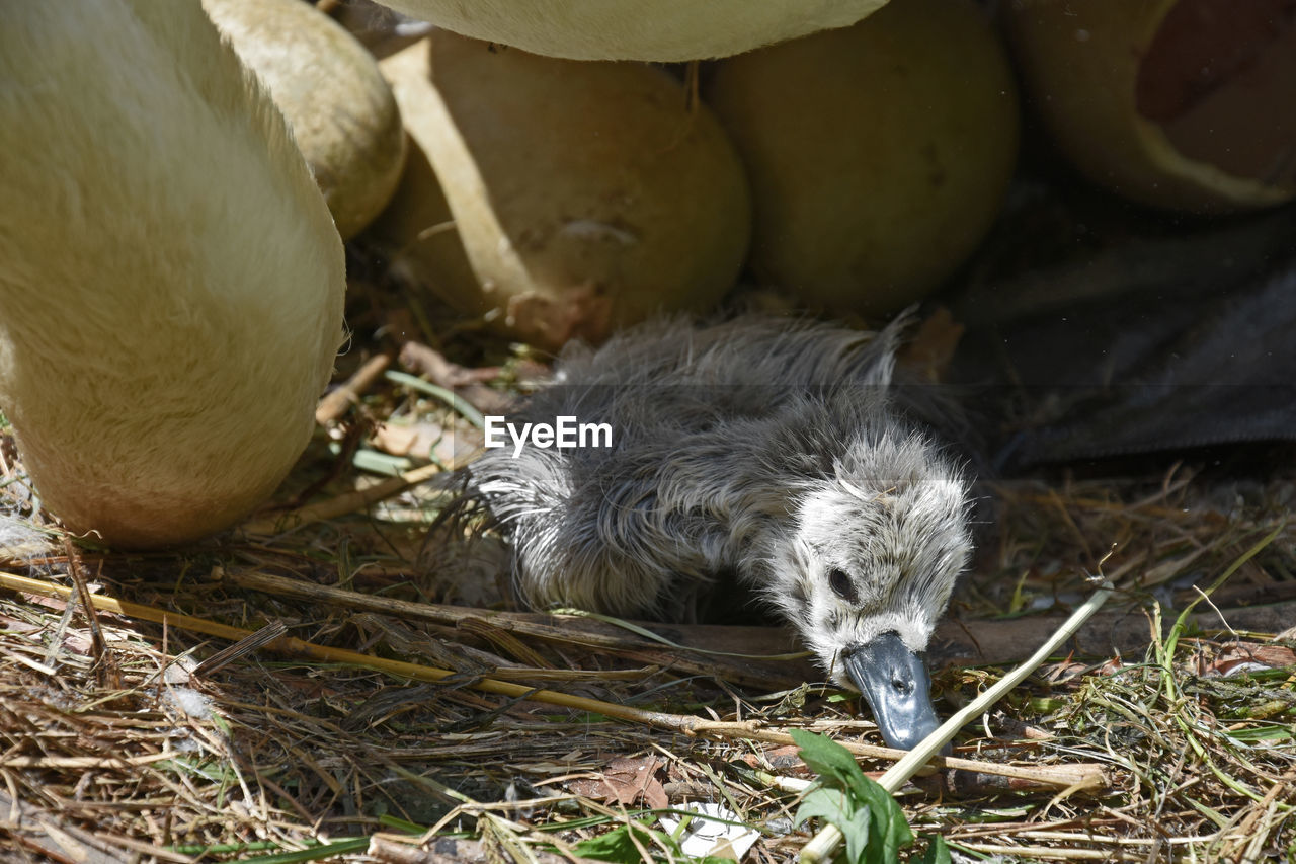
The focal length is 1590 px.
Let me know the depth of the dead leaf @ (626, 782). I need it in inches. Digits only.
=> 14.5
